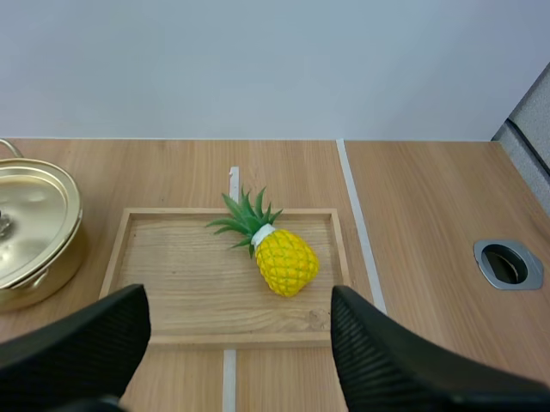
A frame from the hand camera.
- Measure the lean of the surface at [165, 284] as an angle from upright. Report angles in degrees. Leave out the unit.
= 90
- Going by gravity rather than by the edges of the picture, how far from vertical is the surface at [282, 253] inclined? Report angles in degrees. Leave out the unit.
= 74
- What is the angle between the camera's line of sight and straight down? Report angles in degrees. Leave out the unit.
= 37
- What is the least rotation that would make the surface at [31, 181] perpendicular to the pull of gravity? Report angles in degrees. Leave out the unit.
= 7
